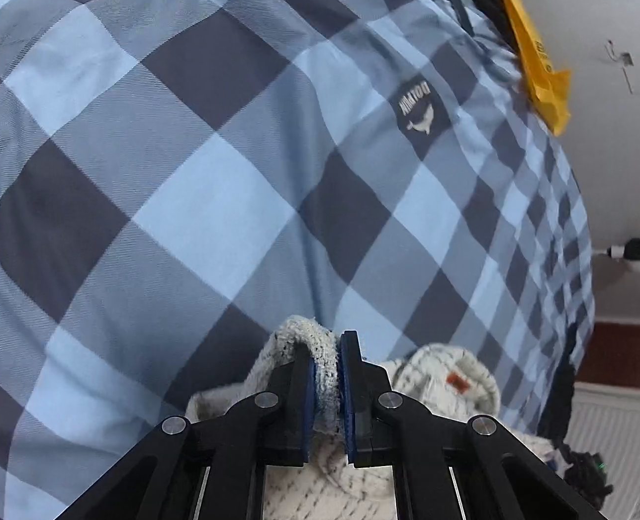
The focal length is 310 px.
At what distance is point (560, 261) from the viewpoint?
1.762 feet

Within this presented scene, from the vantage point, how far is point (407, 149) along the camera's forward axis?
25.0cm

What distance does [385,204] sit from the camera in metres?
0.24

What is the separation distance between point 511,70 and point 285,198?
0.50m

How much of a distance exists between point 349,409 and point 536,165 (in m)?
0.54

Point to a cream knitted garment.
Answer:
[326,505]

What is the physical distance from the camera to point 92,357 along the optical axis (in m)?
0.12

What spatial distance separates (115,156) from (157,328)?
97mm

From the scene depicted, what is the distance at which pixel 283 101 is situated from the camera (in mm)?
178

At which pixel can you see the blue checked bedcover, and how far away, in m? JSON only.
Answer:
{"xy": [167, 154], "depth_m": 0.148}

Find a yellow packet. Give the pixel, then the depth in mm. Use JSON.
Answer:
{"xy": [536, 60], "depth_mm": 362}

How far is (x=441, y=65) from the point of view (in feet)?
0.93

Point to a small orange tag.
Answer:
(455, 382)

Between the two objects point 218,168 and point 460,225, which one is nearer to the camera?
point 218,168

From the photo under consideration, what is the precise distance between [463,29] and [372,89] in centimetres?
29.5

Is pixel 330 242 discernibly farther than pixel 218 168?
Yes

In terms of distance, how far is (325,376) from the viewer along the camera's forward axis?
0.332 feet

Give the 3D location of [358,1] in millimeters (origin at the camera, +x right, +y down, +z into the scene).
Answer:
(34, -246, 211)

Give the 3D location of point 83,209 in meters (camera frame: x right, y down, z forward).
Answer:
(-0.125, -0.026, 0.123)

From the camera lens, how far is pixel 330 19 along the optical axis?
192 millimetres

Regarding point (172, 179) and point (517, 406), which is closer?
point (172, 179)
